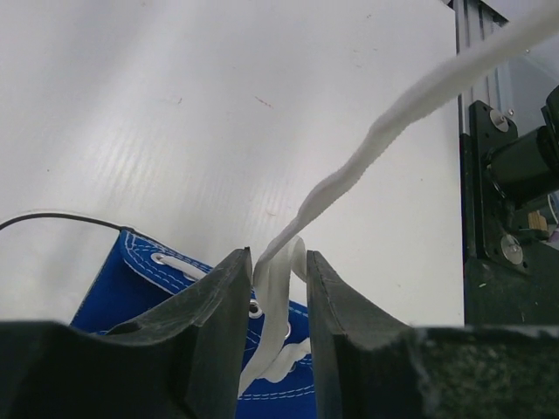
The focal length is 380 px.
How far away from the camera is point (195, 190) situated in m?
0.249

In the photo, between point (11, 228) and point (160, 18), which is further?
point (160, 18)

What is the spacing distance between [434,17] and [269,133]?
0.327m

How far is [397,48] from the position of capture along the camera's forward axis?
0.409 metres

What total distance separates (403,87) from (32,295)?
1.183ft

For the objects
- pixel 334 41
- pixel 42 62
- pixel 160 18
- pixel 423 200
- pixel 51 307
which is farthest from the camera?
pixel 334 41

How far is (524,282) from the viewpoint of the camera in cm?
35.1

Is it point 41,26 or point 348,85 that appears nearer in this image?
point 41,26

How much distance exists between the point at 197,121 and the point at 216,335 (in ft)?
0.690

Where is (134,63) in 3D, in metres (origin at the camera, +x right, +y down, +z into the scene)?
(-0.100, -0.101, 0.266)

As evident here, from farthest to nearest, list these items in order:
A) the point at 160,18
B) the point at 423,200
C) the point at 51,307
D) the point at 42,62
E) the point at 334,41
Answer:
the point at 334,41 > the point at 423,200 > the point at 160,18 > the point at 42,62 > the point at 51,307

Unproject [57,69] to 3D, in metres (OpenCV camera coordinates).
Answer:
(-0.139, -0.087, 0.240)

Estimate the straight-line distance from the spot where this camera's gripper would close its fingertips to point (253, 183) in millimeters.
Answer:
127

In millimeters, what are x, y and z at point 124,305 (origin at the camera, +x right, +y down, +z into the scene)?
(-68, 43, 168)

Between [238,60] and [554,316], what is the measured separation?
14.80 inches

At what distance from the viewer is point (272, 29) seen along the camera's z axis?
337 millimetres

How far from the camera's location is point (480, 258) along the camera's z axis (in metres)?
0.339

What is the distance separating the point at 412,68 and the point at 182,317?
0.407 meters

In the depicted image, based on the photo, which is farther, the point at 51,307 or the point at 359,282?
the point at 359,282

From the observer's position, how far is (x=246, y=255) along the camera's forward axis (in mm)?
137

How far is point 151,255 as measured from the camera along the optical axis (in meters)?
0.182

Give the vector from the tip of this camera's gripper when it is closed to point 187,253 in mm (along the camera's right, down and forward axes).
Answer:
(-56, 9, 82)

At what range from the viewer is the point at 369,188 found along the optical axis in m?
0.316

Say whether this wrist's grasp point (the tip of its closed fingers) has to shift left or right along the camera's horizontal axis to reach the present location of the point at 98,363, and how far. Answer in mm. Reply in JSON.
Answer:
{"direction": "left", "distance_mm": 20}

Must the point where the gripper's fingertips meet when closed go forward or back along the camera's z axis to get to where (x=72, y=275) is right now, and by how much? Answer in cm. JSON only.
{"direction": "forward", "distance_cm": 5.1}

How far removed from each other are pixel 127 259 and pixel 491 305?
0.302 m

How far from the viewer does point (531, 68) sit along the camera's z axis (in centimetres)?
53.9
